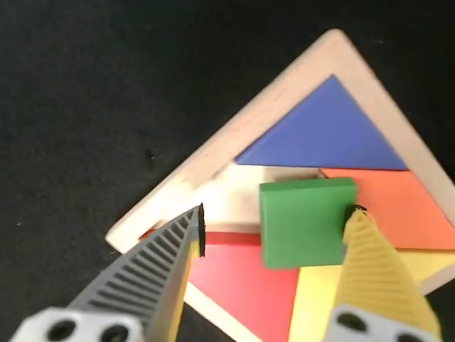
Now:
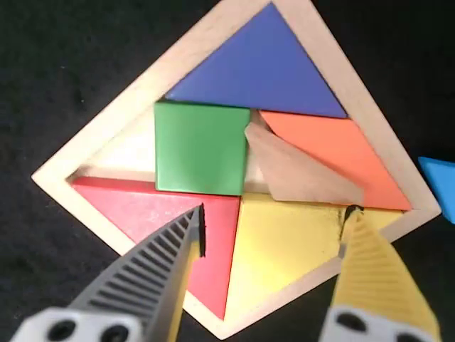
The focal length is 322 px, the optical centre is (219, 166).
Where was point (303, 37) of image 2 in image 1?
[363, 102]
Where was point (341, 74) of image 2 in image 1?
[400, 132]
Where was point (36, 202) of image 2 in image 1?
[107, 260]
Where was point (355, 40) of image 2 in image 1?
[410, 99]
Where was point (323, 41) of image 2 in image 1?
[382, 105]
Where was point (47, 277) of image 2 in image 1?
hidden
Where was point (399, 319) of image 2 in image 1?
on the gripper
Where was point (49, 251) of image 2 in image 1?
hidden
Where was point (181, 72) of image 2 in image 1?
[247, 139]
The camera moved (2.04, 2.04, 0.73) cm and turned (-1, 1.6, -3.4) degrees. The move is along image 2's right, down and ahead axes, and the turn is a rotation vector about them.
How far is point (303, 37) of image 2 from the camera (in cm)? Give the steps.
Match in image 1: (363, 102)
Lens distortion: small
Corrected for the turn = (363, 102) rotated by (1, -1.6, 3.4) degrees = (356, 105)
Disparity in y = 105 − 37 = 68 px
Pixels from centre = 105 − 166 = -61 px
Depth = (focal length × move down − pixels from centre × move ahead) ÷ disparity = (322 × 2.04 − (-61) × 0.73) ÷ 68 = (656.88 − (-44.53)) ÷ 68 = 701.41 ÷ 68 = 10.3 cm
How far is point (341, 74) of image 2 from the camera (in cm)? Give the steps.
Match in image 1: (400, 132)
Lens distortion: small
Corrected for the turn = (400, 132) rotated by (1, -1.6, 3.4) degrees = (390, 137)
Disparity in y = 137 − 74 = 63 px
Pixels from centre = 137 − 166 = -29 px
Depth = (focal length × move down − pixels from centre × move ahead) ÷ disparity = (322 × 2.04 − (-29) × 0.73) ÷ 63 = (656.88 − (-21.17)) ÷ 63 = 678.05 ÷ 63 = 10.8 cm
